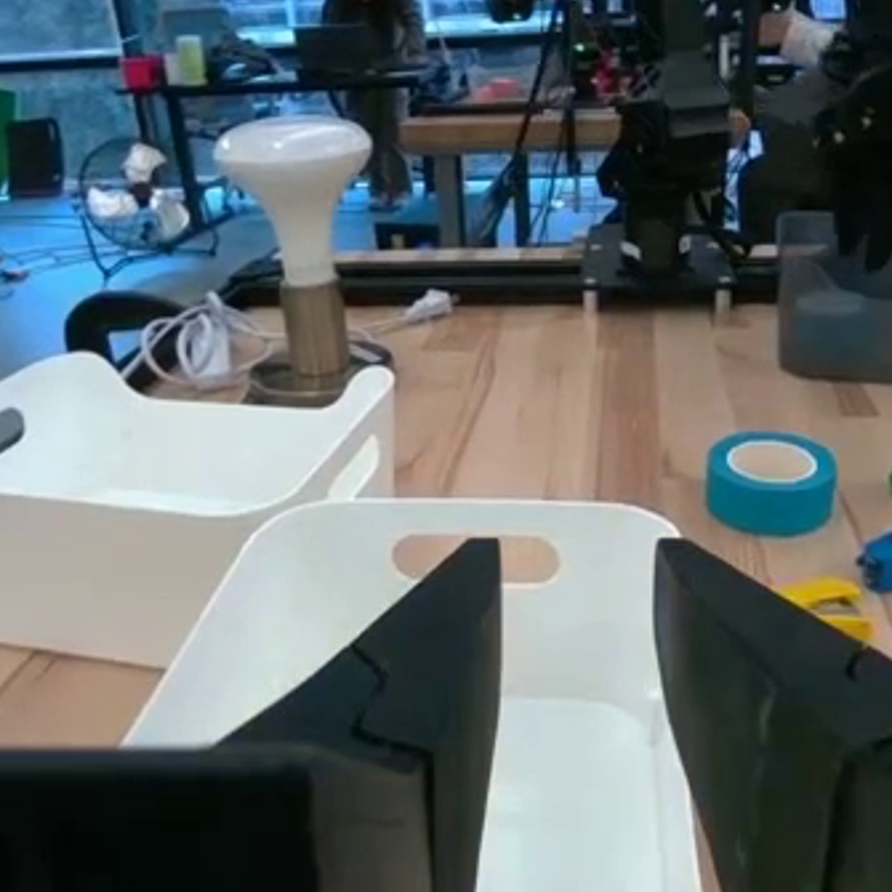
Pulling the roll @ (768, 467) to centre it in the picture: is the leading edge its left or right side?
=> Left.
If a pan meant to centre the roll went the wrong way, which edge of the view would the roll drift toward, right or left?
=> Right.
Which vertical rule-of-thirds line is the white plastic tub @ (62, 539) nearer to: left or right?
=> Left.
